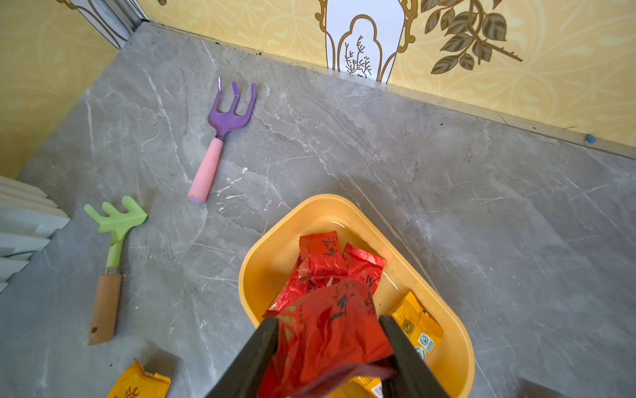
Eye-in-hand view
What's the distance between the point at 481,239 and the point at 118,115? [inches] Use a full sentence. The vector from the point at 481,239 to the point at 118,115 has a length of 25.4 in.
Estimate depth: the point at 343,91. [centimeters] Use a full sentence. From where the picture was taken, the point at 343,91 is about 41.1 cm away.
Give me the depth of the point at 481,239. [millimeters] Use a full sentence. In this image, the depth of the point at 481,239 is roughly 319 mm.
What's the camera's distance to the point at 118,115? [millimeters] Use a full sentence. From the lens, the point at 118,115 is about 415 mm away.
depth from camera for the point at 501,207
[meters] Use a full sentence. The point at 501,207 lies at roughly 0.333 m from the camera.
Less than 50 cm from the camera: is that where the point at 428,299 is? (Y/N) Y
